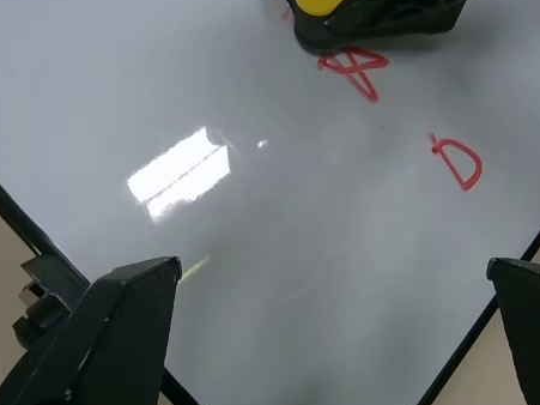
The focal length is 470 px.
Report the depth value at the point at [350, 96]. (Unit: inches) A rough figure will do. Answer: approximately 7in
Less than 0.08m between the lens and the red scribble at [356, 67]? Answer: no
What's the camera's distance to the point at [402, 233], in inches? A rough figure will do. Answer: approximately 6in
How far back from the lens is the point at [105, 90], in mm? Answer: approximately 137mm
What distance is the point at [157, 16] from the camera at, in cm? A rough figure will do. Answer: approximately 15cm
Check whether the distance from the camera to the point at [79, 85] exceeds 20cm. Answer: no
